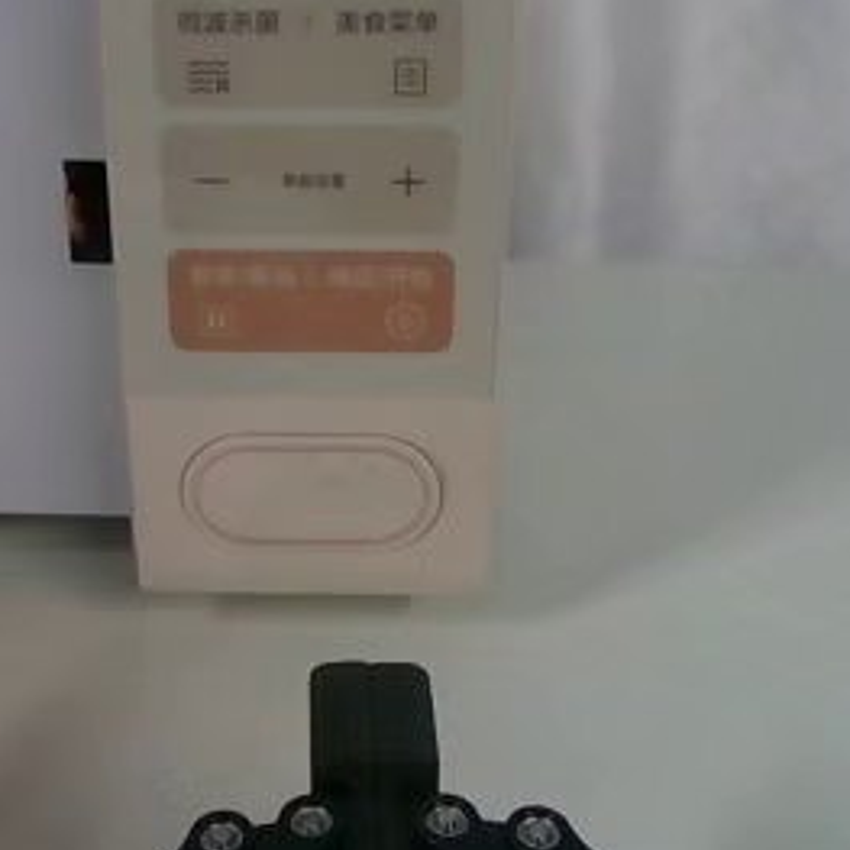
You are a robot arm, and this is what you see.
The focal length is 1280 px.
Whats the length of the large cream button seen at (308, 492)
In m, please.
Approximately 0.057 meters
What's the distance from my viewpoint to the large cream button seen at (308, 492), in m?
Approximately 0.281 meters
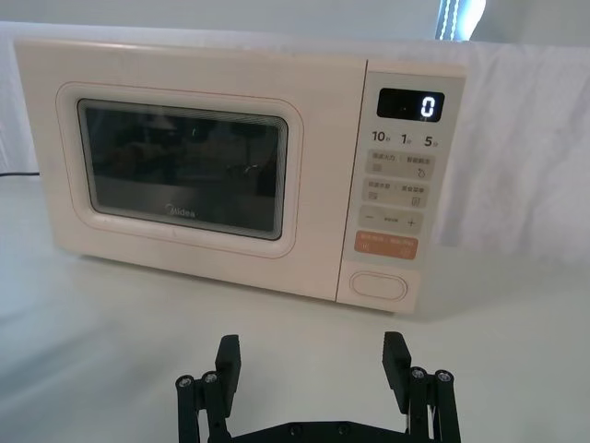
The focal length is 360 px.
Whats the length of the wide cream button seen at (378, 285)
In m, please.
Approximately 0.059 meters
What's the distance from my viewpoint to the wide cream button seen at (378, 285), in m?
Approximately 0.369 meters
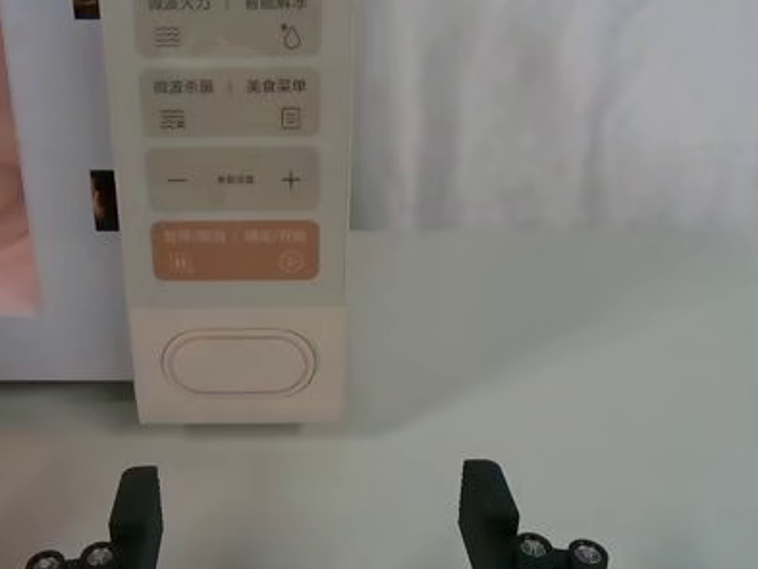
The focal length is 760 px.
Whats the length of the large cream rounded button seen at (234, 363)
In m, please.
Approximately 0.058 meters
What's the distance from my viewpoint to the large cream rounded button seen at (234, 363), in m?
Approximately 0.286 meters
